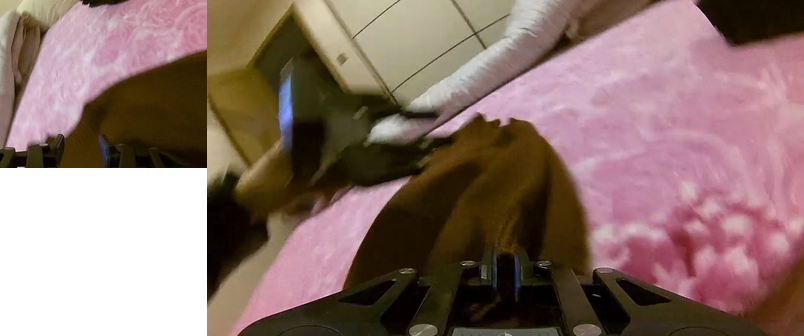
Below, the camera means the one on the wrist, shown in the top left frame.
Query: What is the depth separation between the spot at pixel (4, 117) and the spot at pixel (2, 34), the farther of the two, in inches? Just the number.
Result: 4.1
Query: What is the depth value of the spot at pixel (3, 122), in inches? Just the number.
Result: 20.9
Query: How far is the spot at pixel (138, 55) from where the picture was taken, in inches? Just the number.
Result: 10.8
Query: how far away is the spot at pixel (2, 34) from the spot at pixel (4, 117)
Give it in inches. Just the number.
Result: 16.4
